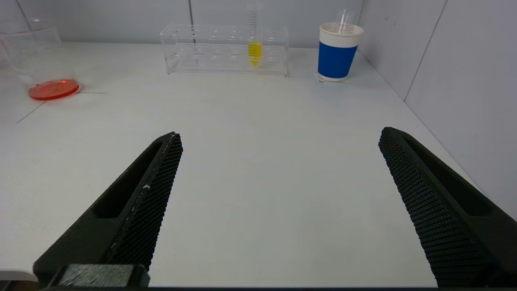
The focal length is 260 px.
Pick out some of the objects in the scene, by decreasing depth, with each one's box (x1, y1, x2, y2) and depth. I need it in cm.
1. clear plastic tube: [335, 9, 355, 34], 63.3 cm
2. clear test tube rack: [160, 23, 289, 76], 57.7 cm
3. clear plastic tube: [247, 4, 262, 67], 49.5 cm
4. blue paper cup: [318, 23, 364, 82], 46.1 cm
5. clear plastic cup: [0, 19, 80, 100], 37.4 cm

